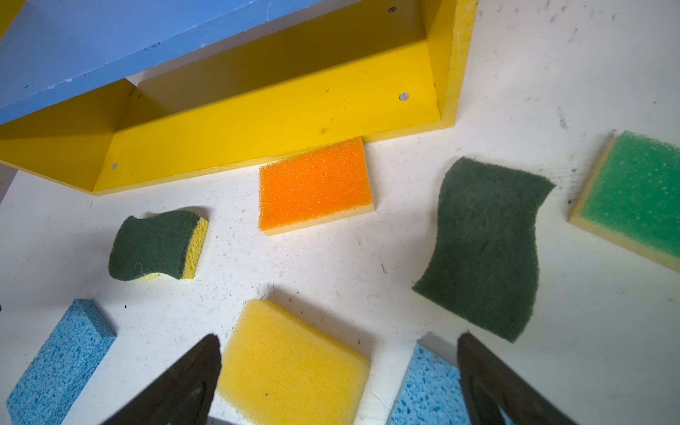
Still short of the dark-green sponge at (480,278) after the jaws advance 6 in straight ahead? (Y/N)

N

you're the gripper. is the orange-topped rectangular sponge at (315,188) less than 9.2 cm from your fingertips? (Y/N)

N

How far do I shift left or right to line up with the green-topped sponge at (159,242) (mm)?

left: 200 mm

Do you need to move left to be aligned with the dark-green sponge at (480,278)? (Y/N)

N

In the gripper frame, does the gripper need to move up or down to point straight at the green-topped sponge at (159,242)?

down

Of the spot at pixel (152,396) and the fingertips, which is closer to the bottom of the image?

the spot at pixel (152,396)

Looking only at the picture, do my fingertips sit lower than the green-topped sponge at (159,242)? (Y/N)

Y

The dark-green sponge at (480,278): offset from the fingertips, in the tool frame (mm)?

right: 96 mm, down: 24 mm and forward: 65 mm

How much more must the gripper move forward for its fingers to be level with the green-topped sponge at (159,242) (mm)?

~157 mm

